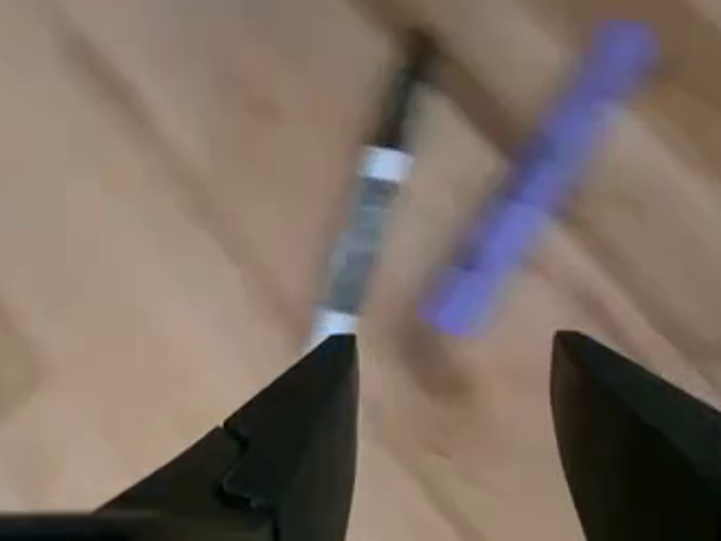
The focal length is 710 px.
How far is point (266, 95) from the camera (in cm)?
27.3
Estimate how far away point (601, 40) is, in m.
0.24
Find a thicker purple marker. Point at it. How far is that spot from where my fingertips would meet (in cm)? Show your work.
Where the fingertips would meet: at (463, 362), depth ≈ 10.9 cm
Thicker purple marker: at (616, 64), depth ≈ 23.5 cm
Ahead = object depth - fingertip depth = 23.5 - 10.9 = 12.6 cm
Right of the fingertips ≈ 6.3 cm
Down from the fingertips ≈ -7.7 cm
Straight-line distance = √(ahead² + right² + down²) = √(12.6² + 6.3² + (-7.7)²) = 16.1 cm
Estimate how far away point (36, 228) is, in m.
0.29
